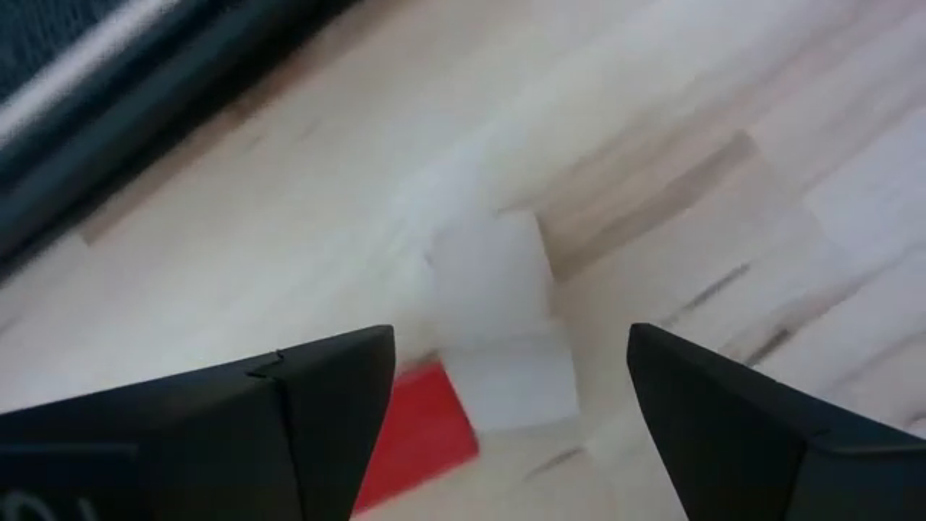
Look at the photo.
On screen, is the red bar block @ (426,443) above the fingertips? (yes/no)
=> No.
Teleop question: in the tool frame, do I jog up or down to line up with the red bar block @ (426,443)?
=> Down.
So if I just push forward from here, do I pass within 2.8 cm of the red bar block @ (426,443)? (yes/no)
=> No.
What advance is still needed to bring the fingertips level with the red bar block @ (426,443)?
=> Approximately 0.7 cm.
